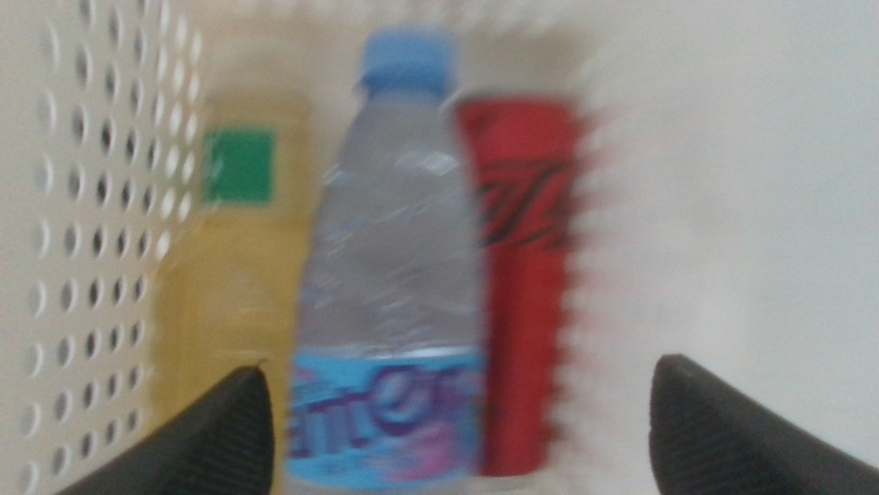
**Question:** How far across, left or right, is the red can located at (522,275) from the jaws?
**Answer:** 3 cm right.

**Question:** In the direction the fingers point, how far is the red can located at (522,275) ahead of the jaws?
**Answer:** Roughly 12 cm.

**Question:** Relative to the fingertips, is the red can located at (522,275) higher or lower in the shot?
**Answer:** Higher.

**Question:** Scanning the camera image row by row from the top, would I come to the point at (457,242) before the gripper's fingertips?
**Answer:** Yes.

